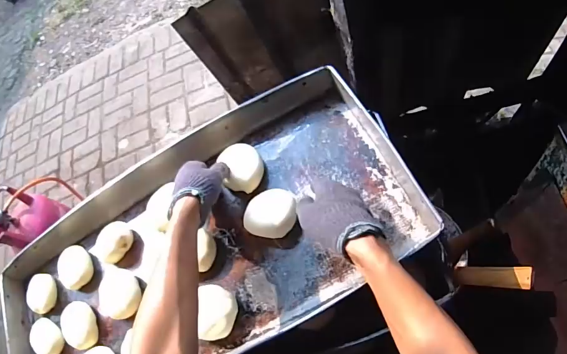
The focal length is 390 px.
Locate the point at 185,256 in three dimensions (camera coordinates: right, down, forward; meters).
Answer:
(-0.120, 0.096, 0.452)

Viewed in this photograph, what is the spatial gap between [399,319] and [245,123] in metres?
0.442

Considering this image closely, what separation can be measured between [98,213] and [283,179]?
0.372 m

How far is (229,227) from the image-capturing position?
62.9 cm

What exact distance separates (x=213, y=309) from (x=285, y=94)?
1.244ft

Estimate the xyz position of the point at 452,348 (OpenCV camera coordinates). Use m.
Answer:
(0.158, 0.158, 0.307)

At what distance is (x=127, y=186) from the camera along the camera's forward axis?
683mm

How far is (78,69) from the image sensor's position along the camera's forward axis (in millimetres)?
2410

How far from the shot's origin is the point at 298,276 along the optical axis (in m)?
0.562

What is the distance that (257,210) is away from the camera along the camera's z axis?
23.33 inches

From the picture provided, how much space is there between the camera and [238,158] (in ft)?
2.096

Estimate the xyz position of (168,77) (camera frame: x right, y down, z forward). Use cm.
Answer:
(-66.6, -58.2, 210.0)

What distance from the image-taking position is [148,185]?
2.267ft

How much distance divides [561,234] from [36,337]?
3.416 ft

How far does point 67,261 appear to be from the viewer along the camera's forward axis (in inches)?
26.08

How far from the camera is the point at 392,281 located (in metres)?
0.368
